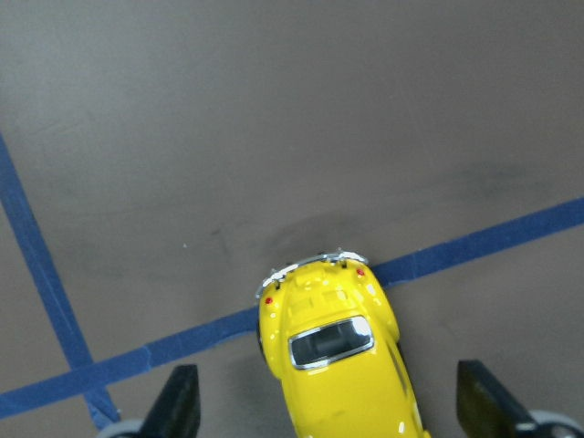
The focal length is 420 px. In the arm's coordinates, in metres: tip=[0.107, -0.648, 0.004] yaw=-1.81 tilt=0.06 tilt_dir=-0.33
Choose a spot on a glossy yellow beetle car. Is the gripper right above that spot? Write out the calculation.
Glossy yellow beetle car: at (338, 374)
Going straight down, the gripper lands at: (325, 371)
Gap right in the picture: about 0.002 m
Gap up in the picture: about 0.012 m
Picture right, in the arm's axes = (cos(yaw), sin(yaw)) = (cos(-1.81), sin(-1.81)) = (-0.237, -0.972)
Picture up, in the arm's axes = (-sin(yaw), cos(yaw)) = (0.972, -0.237)
Move = gap right * picture right + gap up * picture up = 0.002 * (-0.237, -0.972) + 0.012 * (0.972, -0.237) = (0.011, -0.005) m
Target = tip + move = (0.107, -0.648) + (0.011, -0.005) = (0.118, -0.653) m
Distance to move = sqrt(0.011^2 + (-0.005)^2) = 0.012 m
Lined up (within 0.02 m)? 0.012 < 0.02, so yes
